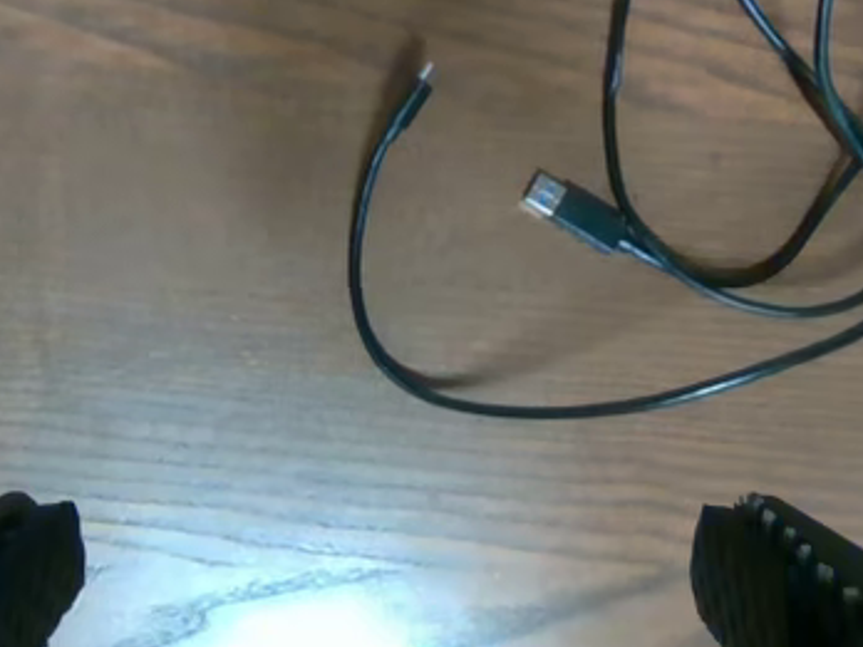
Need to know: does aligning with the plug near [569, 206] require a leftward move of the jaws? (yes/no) No.
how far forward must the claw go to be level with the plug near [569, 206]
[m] 0.218 m.
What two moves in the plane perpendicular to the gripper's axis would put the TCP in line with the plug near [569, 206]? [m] 0.068 m right, 0.047 m down.
